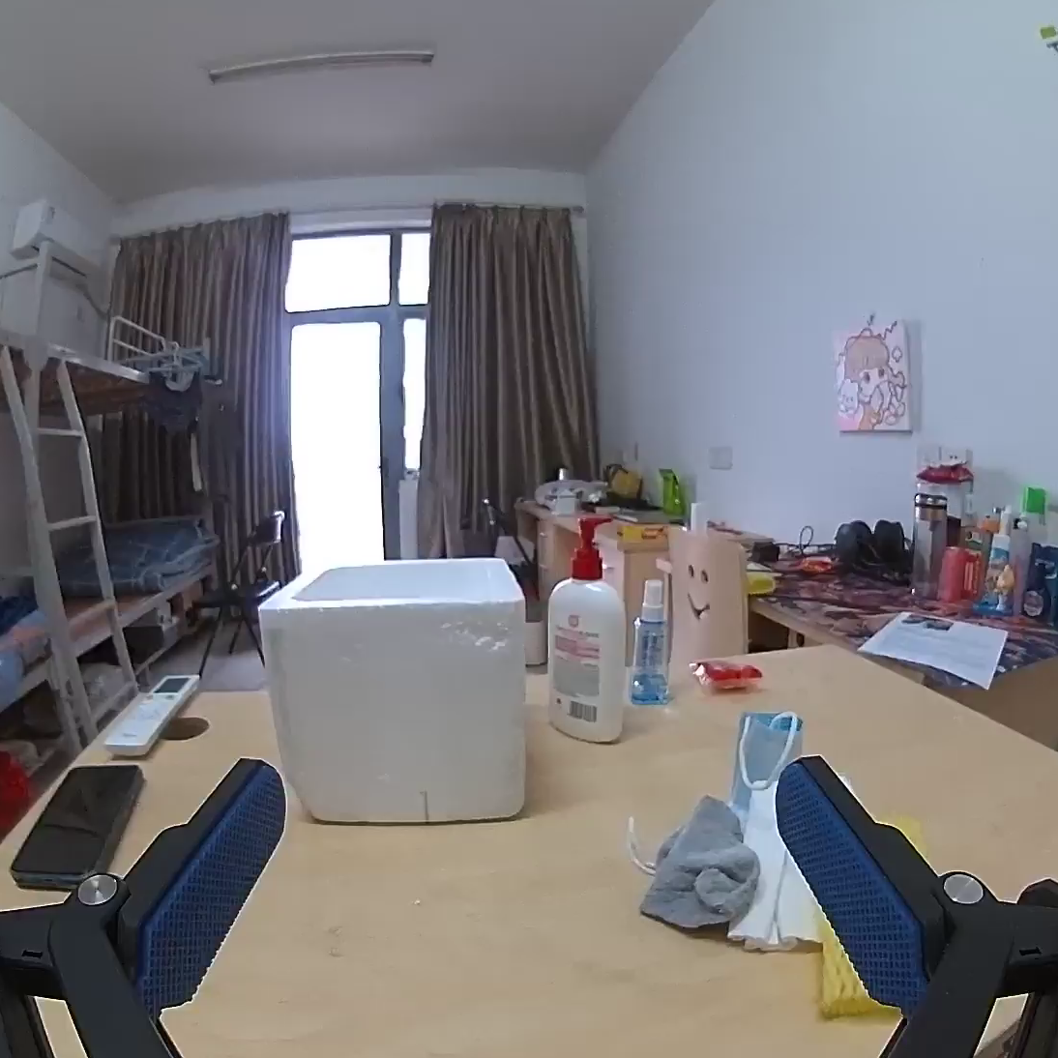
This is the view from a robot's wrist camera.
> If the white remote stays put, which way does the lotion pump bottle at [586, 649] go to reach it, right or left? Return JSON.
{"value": "left"}
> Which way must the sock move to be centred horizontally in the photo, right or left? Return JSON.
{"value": "left"}
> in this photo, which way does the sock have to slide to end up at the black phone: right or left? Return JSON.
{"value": "left"}
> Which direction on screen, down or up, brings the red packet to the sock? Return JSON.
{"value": "down"}
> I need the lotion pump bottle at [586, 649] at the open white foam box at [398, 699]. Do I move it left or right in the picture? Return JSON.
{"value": "left"}
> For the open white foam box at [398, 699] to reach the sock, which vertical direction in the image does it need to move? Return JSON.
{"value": "down"}
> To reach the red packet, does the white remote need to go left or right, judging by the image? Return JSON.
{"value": "right"}
